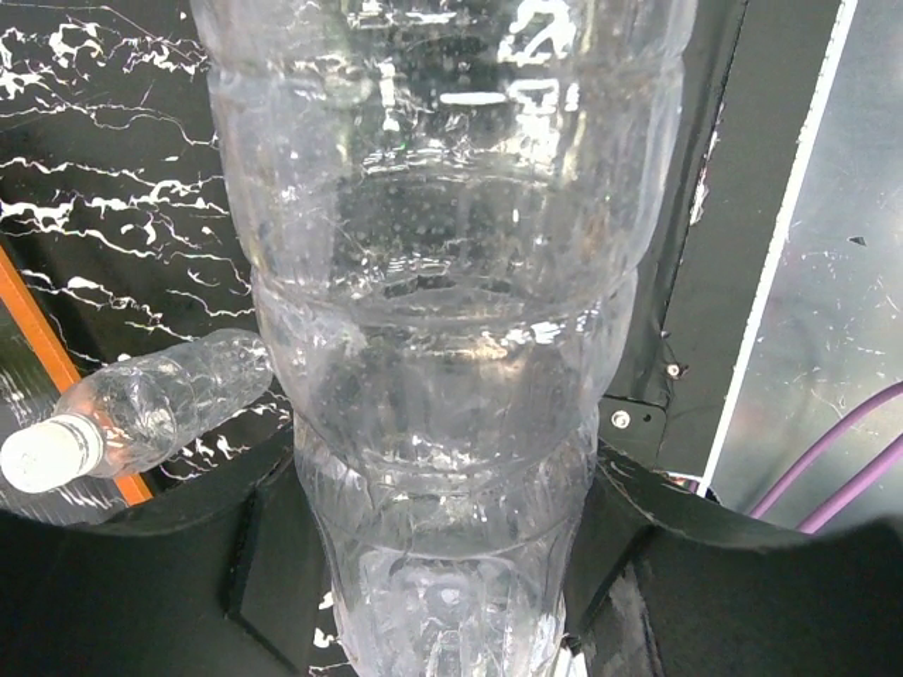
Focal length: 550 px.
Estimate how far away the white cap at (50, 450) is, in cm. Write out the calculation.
Physical size ≈ 3.0 cm
Endpoints: (39, 424), (64, 483)
Size in pixels = √((64 − 39)² + (483 − 424)²) = 64 px
Distance = focal length × physical size ÷ size in pixels = 550 × 3.0 ÷ 64 = 25.8 cm
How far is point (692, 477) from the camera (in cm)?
43.4
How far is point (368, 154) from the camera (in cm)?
7.0
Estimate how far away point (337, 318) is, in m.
0.079
